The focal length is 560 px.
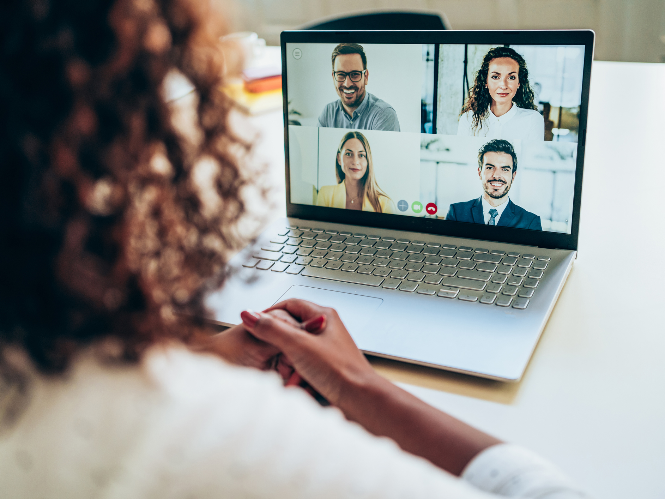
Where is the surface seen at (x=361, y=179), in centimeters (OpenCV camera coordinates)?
(5, -11, 88)

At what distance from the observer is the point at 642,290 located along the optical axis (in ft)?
2.31

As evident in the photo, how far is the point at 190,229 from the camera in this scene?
15.2 inches

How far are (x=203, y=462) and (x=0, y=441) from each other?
0.12m

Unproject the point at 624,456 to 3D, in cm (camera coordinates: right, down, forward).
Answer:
(25, 17, 47)

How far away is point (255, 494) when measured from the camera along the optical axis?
301 millimetres

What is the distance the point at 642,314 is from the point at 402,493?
1.58 feet

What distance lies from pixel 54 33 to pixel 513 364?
475 mm

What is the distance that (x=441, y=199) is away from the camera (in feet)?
2.72

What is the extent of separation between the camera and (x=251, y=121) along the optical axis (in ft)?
1.57

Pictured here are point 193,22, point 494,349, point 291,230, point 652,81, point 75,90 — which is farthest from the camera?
point 652,81

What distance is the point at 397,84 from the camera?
82cm

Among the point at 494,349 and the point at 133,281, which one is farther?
the point at 494,349

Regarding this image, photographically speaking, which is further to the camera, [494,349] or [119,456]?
[494,349]

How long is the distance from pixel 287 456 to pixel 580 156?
0.61m

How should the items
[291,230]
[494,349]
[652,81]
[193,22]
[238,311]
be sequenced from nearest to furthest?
1. [193,22]
2. [494,349]
3. [238,311]
4. [291,230]
5. [652,81]

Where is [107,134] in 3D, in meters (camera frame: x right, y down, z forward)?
(-0.13, -0.06, 0.31)

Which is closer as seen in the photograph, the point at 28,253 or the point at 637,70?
the point at 28,253

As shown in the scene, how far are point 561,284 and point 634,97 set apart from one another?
1020mm

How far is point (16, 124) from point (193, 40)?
0.39 feet

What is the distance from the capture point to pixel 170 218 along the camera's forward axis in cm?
36

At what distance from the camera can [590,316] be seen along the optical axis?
2.16 ft

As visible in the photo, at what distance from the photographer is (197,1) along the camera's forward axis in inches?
14.0
